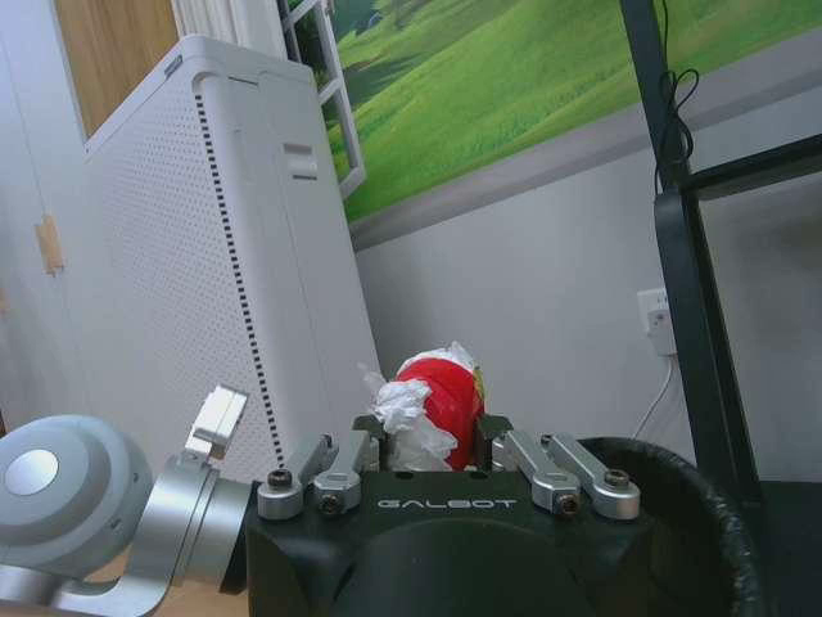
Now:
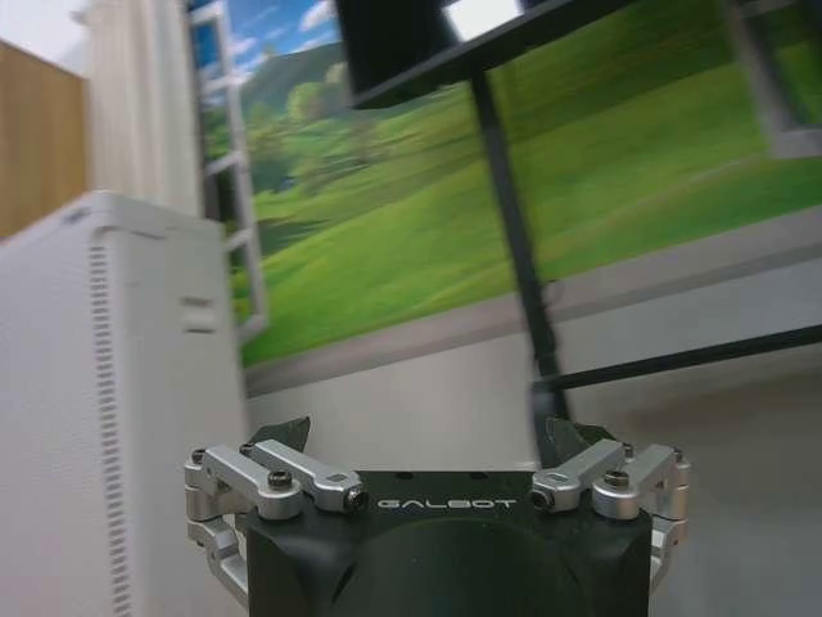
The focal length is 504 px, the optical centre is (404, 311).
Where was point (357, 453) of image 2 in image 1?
[467, 296]
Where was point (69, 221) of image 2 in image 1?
[169, 73]
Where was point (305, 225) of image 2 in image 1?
[396, 63]
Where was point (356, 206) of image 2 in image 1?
[450, 30]
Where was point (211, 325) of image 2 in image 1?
[313, 172]
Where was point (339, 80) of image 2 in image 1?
out of view
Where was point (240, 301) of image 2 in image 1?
[338, 156]
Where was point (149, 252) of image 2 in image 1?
[247, 98]
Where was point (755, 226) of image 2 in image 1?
out of view
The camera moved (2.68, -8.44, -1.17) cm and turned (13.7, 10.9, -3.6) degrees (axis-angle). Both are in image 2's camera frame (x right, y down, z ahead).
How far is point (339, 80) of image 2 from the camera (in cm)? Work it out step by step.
Same point in image 1: out of view, so can't triangulate
Depth by eye: about 128.3 cm
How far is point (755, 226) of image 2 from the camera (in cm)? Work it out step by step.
Same point in image 1: out of view, so can't triangulate
Depth by eye: about 83.8 cm
